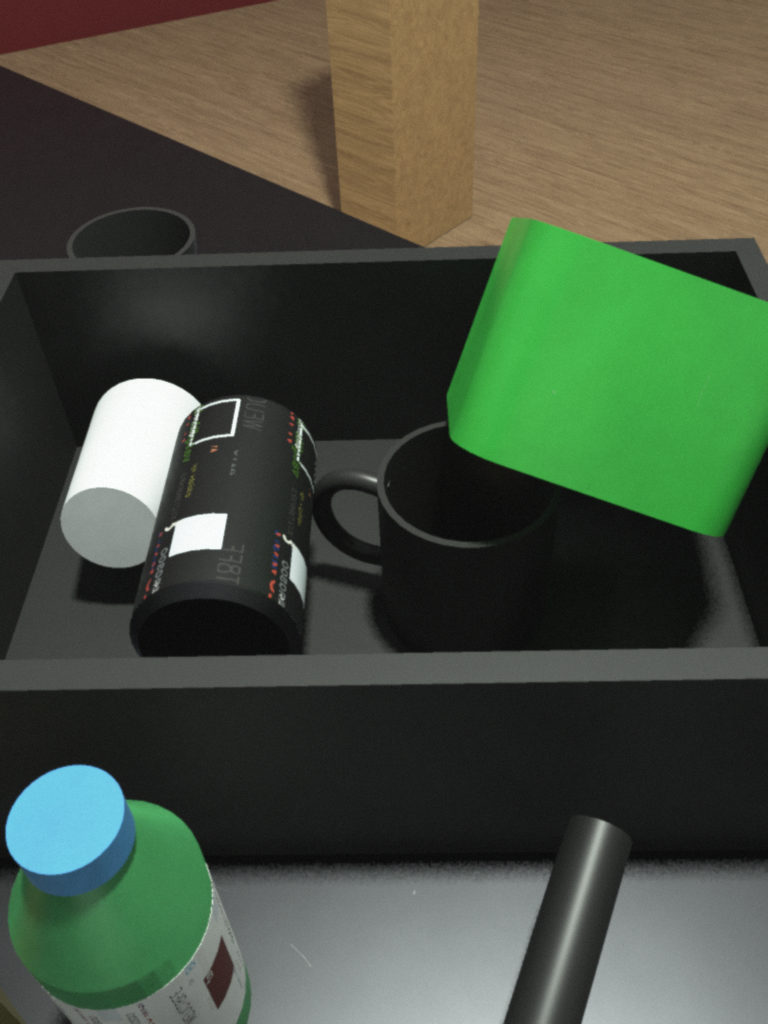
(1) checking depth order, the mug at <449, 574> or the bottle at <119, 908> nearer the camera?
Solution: bottle
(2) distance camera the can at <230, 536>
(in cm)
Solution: 37
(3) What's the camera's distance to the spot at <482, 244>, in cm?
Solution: 216
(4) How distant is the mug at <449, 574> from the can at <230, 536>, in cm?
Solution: 9
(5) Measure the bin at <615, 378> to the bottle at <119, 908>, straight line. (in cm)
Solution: 23
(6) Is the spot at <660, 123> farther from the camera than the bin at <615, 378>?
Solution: Yes.
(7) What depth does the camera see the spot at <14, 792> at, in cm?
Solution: 36
